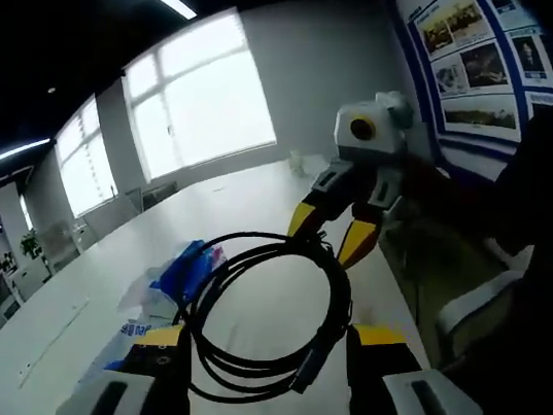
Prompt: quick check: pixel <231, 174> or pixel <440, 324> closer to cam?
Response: pixel <440, 324>

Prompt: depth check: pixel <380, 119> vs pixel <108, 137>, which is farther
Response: pixel <108, 137>

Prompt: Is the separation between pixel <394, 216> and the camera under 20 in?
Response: yes

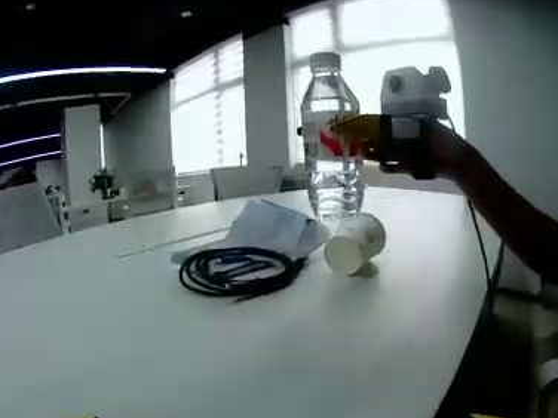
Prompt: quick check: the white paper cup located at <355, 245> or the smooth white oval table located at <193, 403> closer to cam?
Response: smooth white oval table

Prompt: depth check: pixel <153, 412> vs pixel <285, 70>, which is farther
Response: pixel <285, 70>

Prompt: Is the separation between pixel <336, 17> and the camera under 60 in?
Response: no

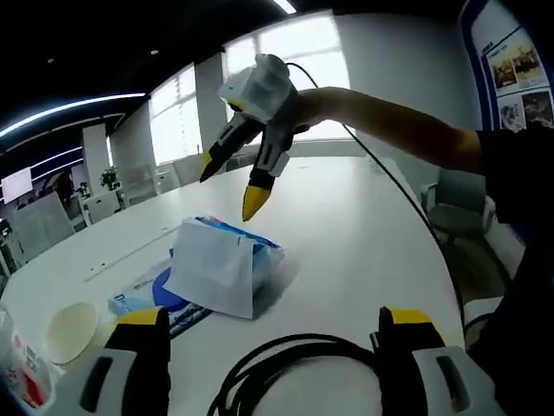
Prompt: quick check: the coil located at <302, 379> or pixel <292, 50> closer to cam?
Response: coil located at <302, 379>

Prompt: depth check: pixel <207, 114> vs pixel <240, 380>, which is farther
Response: pixel <207, 114>

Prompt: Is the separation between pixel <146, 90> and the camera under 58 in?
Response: no

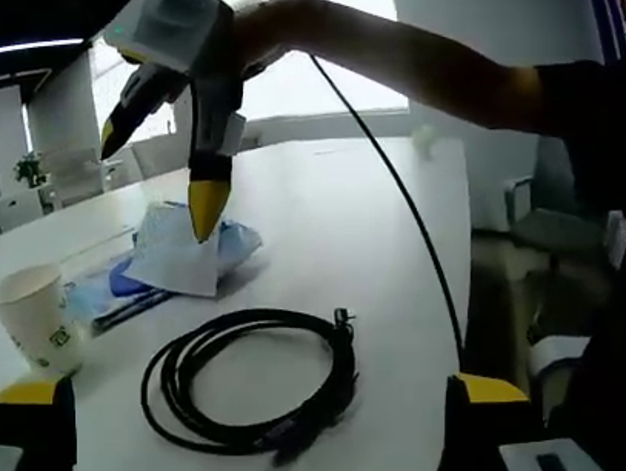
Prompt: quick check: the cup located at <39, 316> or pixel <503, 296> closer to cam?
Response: cup located at <39, 316>

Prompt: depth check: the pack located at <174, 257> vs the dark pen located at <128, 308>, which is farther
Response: pack

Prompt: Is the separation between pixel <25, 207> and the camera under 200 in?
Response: yes

